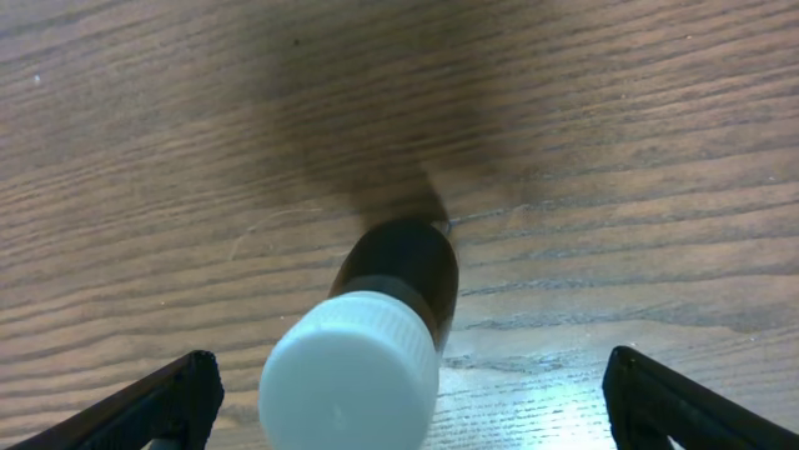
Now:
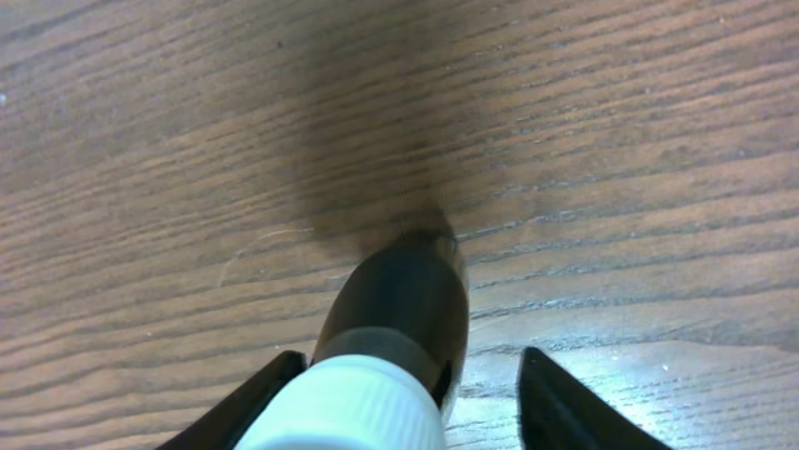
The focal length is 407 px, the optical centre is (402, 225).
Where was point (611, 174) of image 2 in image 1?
[589, 169]
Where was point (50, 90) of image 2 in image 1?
[82, 74]
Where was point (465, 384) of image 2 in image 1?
[453, 354]
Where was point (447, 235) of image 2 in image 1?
[442, 219]
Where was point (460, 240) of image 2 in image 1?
[453, 224]
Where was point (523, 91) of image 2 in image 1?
[514, 92]
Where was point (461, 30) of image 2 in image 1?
[461, 35]
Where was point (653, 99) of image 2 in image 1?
[628, 104]
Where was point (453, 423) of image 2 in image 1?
[442, 391]
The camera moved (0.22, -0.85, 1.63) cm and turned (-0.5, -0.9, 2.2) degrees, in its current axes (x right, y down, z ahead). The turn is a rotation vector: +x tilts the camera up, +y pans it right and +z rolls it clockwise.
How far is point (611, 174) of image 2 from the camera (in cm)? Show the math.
In image 1: (589, 169)
Lens distortion: small
Corrected for the turn = (589, 169) rotated by (0.5, 0.9, -2.2) degrees = (595, 158)
Parallax in x = 595 - 611 = -16 px
Pixels from centre = 595 - 402 = 193 px
Depth = (focal length × move right - pixels from centre × move ahead) / parallax = (407 × 0.22 - 193 × 1.63) / (-16) = (89.54 - 314.59) / (-16) = -225.05 / (-16) = 14.1 cm
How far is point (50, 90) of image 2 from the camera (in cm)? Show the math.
In image 1: (82, 74)
Lens distortion: small
Corrected for the turn = (82, 74) rotated by (0.5, 0.9, -2.2) degrees = (86, 84)
Parallax in x = 86 - 50 = 36 px
Pixels from centre = 86 - 402 = -316 px
Depth = (focal length × move right - pixels from centre × move ahead) / parallax = (407 × 0.22 - (-316) × 1.63) / 36 = (89.54 - (-515.08)) / 36 = 604.62 / 36 = 16.8 cm
